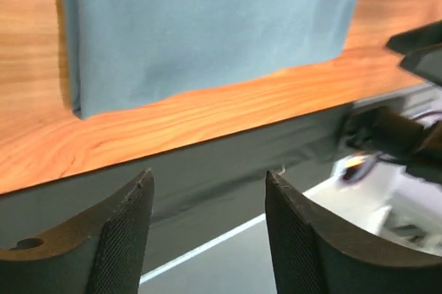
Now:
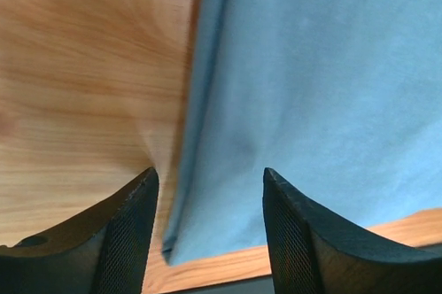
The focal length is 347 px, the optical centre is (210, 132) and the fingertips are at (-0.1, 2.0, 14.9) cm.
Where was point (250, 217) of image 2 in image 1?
[143, 68]
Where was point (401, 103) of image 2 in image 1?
out of view
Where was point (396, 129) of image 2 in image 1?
out of view
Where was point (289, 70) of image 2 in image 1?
out of view
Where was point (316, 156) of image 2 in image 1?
out of view
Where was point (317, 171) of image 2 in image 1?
[190, 16]
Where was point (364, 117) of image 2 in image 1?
out of view
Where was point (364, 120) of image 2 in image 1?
out of view
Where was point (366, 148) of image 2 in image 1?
out of view
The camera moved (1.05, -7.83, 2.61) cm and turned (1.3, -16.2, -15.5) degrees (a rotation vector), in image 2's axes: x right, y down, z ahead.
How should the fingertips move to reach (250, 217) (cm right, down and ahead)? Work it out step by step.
In image 1: (143, 68)
Lens distortion: small
With the camera's turn undone = (143, 68) rotated by (-1.3, 16.2, 15.5) degrees = (259, 74)
Disparity in y = 74 − 217 = -143 px
Pixels from centre = 74 − 132 = -58 px
Depth = (focal length × move down − pixels from centre × move ahead) / disparity = (347 × (-7.83) − (-58) × 2.61) / (-143) = (-2717.01 − (-151.38)) / (-143) = -2565.63 / (-143) = 17.9 cm
Right of the camera = (x − centre x) × depth / focal length = (250 − 210) × 17.9 / 347 = 2.1 cm
Down from the camera = (y − centre y) × depth / focal length = (217 − 132) × 17.9 / 347 = 4.4 cm
Offset = (right, down, depth) − fingertips = (2.1, 4.4, 17.9) − (-0.1, 2.0, 14.9) = (2.2, 2.4, 3.0) cm
Between the fingers? no
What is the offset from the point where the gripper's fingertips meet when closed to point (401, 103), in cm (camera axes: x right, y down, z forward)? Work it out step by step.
In image 1: out of view, so can't triangulate
Depth by eye ≈ 17.1 cm
Right of the camera = (x − centre x) × depth / focal length = (401 − 210) × 17.1 / 347 = 9.4 cm
Down from the camera = (y − centre y) × depth / focal length = (103 − 132) × 17.1 / 347 = -1.4 cm
Offset = (right, down, depth) − fingertips = (9.4, -1.4, 17.1) − (-0.1, 2.0, 14.9) = (9.5, -3.4, 2.2) cm
Between the fingers? no
